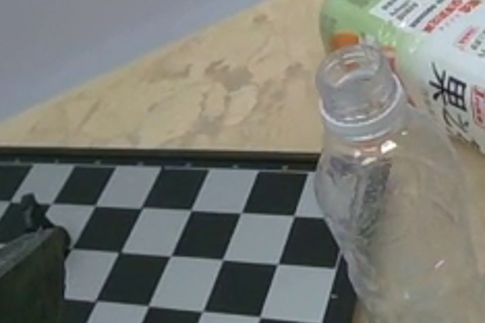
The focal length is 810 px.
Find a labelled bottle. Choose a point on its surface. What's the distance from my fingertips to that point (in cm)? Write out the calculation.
Where the fingertips would meet: pixel (298, 247), depth ≈ 14.8 cm
Labelled bottle: pixel (392, 191), depth ≈ 30.0 cm
Forward = object depth − fingertip depth = 30.0 − 14.8 = 15.2 cm
Right of the fingertips ≈ 2.7 cm
Down from the fingertips ≈ 0.4 cm
Total distance = √(forward² + right² + down²) = √(15.2² + 2.7² + 0.4²) = 15.4 cm
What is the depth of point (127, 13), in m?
0.691
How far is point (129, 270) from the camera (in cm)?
49.0
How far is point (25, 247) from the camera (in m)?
0.132
